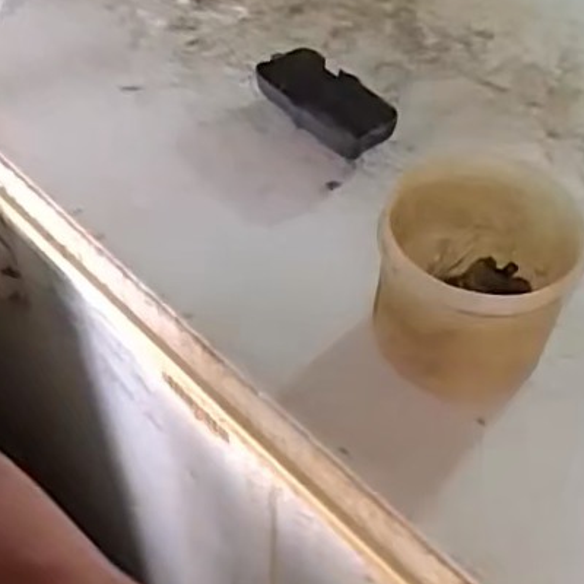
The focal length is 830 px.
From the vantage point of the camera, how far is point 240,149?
580 millimetres

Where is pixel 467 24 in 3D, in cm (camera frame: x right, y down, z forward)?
(14.3, -21.8, 67.8)

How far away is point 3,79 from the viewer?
64.5cm

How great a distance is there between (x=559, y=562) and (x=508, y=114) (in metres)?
0.340

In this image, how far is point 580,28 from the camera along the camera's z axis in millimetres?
683

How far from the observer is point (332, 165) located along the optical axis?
552mm

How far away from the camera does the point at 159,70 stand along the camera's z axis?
0.629 meters

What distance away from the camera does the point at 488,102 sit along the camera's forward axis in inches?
24.35

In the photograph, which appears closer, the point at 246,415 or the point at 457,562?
the point at 457,562

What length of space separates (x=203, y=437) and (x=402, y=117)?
0.896 feet

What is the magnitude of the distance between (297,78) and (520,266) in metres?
0.233

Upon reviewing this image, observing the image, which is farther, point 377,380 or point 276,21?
point 276,21

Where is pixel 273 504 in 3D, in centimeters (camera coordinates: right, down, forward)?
(-1.2, 13.3, 52.7)

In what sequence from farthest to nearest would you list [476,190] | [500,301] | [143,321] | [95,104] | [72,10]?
[72,10]
[95,104]
[143,321]
[476,190]
[500,301]

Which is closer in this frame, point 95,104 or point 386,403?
point 386,403

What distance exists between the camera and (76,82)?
63.0 cm

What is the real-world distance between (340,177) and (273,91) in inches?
3.40

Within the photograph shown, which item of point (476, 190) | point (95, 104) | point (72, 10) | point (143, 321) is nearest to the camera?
point (476, 190)

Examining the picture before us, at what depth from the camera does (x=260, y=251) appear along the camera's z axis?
551mm

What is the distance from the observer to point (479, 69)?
25.26 inches

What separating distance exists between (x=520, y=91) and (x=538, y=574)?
377 mm

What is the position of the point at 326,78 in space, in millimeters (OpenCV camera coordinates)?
(25, -153, 596)

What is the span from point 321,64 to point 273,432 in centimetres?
28.2
